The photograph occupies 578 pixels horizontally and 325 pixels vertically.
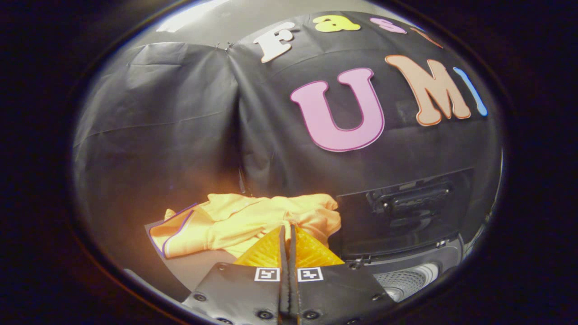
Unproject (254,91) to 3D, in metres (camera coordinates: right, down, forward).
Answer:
(-0.153, -0.357, 0.513)

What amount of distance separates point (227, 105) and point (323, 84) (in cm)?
37.2

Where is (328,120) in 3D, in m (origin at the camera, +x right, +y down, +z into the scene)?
(0.113, -0.172, 0.434)

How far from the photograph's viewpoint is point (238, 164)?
1.806 ft

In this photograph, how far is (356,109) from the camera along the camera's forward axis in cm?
38.7

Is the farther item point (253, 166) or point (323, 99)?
point (253, 166)

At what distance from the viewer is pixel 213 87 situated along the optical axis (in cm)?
47.1

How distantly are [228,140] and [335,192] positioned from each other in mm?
442

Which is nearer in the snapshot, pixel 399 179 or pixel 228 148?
pixel 399 179

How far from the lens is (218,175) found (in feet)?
1.589

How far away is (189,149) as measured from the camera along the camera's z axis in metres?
0.407

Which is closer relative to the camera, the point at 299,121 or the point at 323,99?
the point at 323,99

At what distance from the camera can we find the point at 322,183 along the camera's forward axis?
1.624 ft

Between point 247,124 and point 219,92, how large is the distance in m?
0.216

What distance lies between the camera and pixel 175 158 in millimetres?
367

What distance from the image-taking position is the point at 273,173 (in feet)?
1.825

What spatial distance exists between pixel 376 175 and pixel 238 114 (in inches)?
22.10

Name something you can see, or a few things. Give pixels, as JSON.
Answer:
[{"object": "clothes", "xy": [246, 222]}, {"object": "pale perforated drum", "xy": [406, 282]}, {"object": "black cloth wall", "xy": [157, 135]}]
